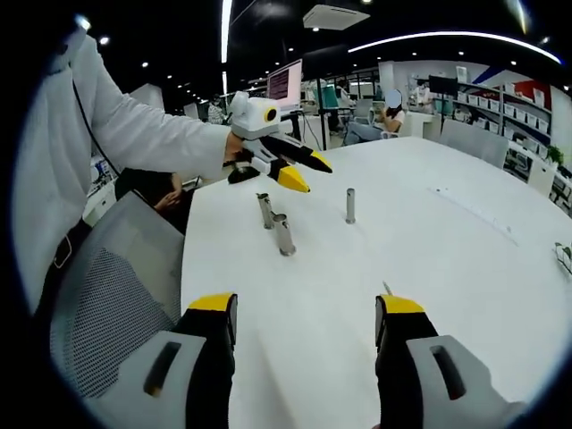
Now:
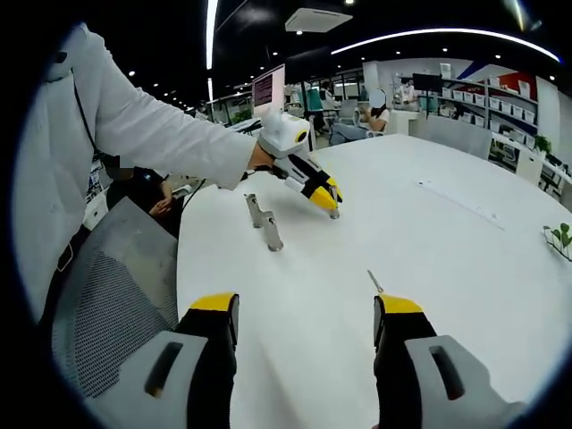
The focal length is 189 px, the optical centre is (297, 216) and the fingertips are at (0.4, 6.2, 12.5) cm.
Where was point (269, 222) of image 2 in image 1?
[282, 226]
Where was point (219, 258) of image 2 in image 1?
[226, 259]
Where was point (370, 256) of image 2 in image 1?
[381, 261]
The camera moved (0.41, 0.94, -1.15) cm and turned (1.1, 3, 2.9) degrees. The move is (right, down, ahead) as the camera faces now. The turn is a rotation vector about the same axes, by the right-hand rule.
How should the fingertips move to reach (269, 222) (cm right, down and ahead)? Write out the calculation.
In image 1: (282, 226)
Lens distortion: small
Corrected for the turn = (282, 226) rotated by (-1.1, -3, -2.9) degrees = (273, 231)
Shift in y = 231 - 222 = 9 px, too small to triangulate
Depth ≈ 26.9 cm
Right of the camera = (x - centre x) * depth / focal length = (269 - 297) * 26.9 / 189 = -4.0 cm
Down from the camera = (y - centre y) * depth / focal length = (222 - 216) * 26.9 / 189 = 0.9 cm
From the fingertips = (right, down, depth) - fingertips = (-4.0, 0.9, 26.9) - (0.4, 6.2, 12.5) = (-4.4, -5.3, 14.4) cm
Would closing now pinch that exact spot? no
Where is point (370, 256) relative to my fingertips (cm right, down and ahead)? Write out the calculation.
In image 1: (381, 261)
Lens distortion: small
Corrected for the turn = (381, 261) rotated by (-1.1, -3, -2.9) degrees = (372, 260)
Shift in y = 260 - 256 = 4 px, too small to triangulate
Depth ≈ 25.9 cm
Right of the camera ≈ 10.7 cm
Down from the camera ≈ 5.9 cm
From the fingertips = (right, down, depth) - fingertips = (10.7, 5.9, 25.9) - (0.4, 6.2, 12.5) = (10.3, -0.3, 13.4) cm
Would closing now pinch that exact spot? no
